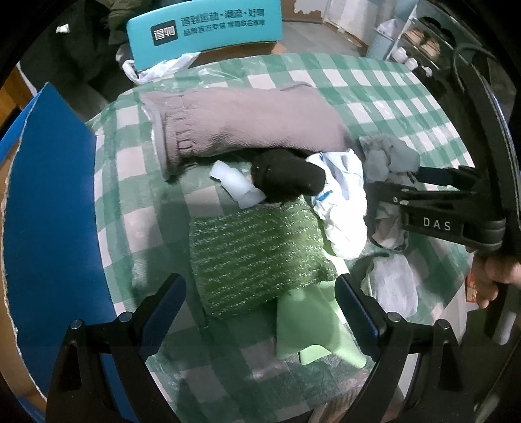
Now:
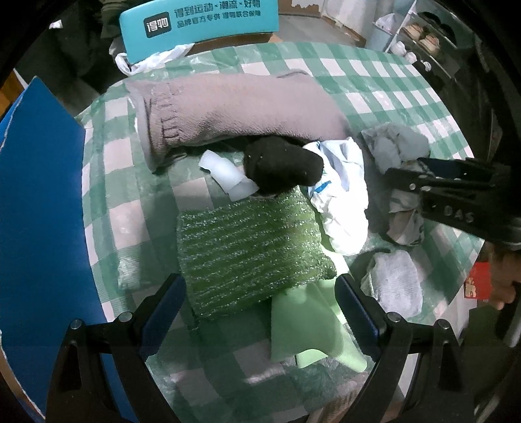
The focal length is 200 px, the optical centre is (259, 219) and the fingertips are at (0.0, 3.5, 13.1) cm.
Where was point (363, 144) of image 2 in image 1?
[362, 153]
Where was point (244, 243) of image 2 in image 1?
[252, 248]
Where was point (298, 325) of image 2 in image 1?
[301, 324]
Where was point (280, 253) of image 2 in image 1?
[285, 257]
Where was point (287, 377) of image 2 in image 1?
[291, 374]
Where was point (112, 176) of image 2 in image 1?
[126, 183]
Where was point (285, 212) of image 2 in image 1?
[290, 220]
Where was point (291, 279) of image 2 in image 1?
[296, 281]
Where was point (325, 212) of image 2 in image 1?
[326, 219]
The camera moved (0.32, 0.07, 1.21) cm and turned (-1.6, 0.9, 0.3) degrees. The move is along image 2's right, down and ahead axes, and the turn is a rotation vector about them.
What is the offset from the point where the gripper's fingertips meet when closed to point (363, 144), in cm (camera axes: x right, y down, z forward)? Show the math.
Same point in image 1: (362, 153)
Lens distortion: too large to triangulate
Depth by eye ~ 19.7 cm
Right of the camera ~ 12.1 cm
Down from the camera ~ -8.6 cm
From the fingertips = (right, down, depth) - fingertips = (12.1, -8.6, 19.7) - (0.0, 3.5, 13.1) = (12.1, -12.1, 6.6) cm
Between the fingers? no
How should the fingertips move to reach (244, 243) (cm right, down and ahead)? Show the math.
Same point in image 1: (252, 248)
Lens distortion: small
Without the rotation = (252, 248) rotated by (1.6, -0.9, -0.3) degrees = (249, 242)
Parallax in x = 249 - 244 = 5 px, too small to triangulate
Depth by eye ~ 13.6 cm
Right of the camera = (x - centre x) * depth / focal length = (244 - 259) * 13.6 / 200 = -1.0 cm
Down from the camera = (y - centre y) * depth / focal length = (243 - 219) * 13.6 / 200 = 1.6 cm
From the fingertips = (right, down, depth) - fingertips = (-1.0, 1.6, 13.6) - (0.0, 3.5, 13.1) = (-1.0, -1.9, 0.5) cm
Between the fingers? maybe
